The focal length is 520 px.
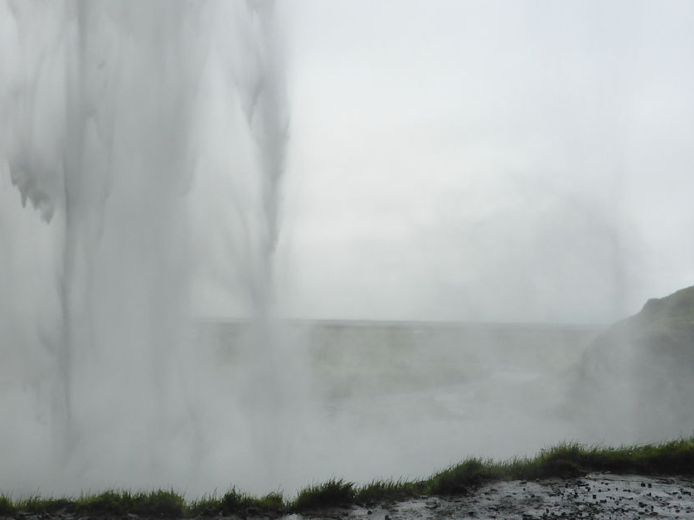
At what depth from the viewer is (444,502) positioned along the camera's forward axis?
9953 mm

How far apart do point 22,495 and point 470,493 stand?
38.6 ft

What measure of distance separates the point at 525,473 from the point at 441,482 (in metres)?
2.11

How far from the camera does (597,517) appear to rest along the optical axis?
923 cm

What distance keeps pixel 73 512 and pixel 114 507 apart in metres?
0.70

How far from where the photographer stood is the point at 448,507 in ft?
31.7

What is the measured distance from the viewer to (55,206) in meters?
16.9

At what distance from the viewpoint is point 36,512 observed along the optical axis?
834cm

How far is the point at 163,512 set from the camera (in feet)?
28.3

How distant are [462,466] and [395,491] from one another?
188 cm

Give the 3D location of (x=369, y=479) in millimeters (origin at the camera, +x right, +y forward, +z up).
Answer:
(778, 19749, -8467)

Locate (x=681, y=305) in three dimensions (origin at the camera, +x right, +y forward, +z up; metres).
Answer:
(22.54, 38.06, -3.25)

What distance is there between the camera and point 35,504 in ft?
27.9

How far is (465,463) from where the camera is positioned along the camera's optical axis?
456 inches

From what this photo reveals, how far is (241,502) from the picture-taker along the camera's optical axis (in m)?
9.25

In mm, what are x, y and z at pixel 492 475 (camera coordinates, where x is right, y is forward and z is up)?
(3091, 11433, -4689)
